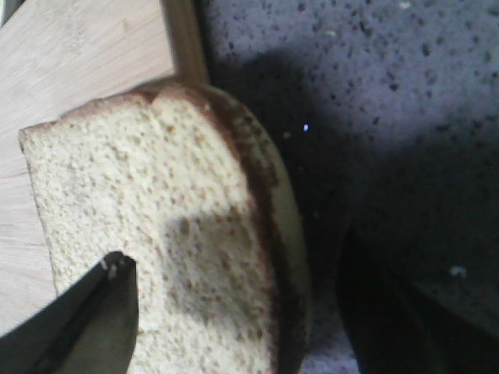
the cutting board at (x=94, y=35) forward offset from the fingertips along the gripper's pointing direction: 8.6 centimeters
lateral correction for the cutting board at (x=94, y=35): left
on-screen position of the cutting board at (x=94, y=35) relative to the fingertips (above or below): above
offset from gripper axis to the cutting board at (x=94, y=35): left 5.9 centimeters and up 6.0 centimeters
